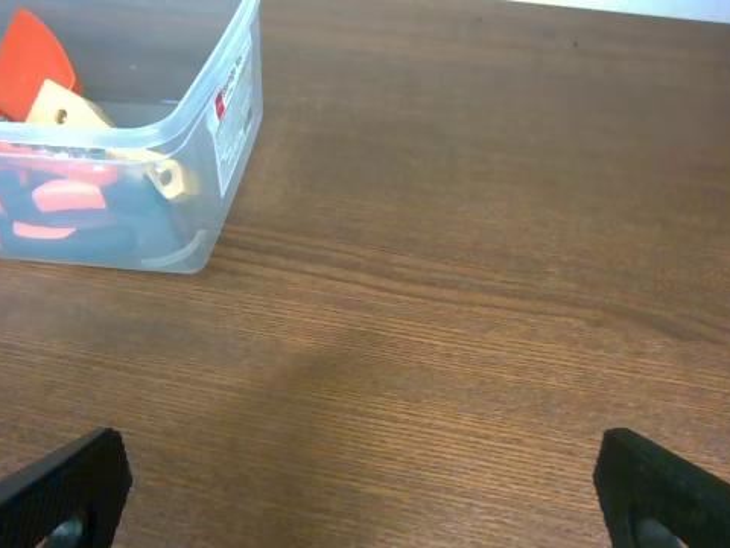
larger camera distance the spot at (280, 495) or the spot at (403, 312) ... spot at (403, 312)
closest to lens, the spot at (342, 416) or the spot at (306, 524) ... spot at (306, 524)
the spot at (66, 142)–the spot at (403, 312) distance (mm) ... 171
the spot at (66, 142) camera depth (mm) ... 187
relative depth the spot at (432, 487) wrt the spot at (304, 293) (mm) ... -61
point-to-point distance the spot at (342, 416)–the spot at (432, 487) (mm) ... 49
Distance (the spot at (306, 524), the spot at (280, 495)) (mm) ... 16
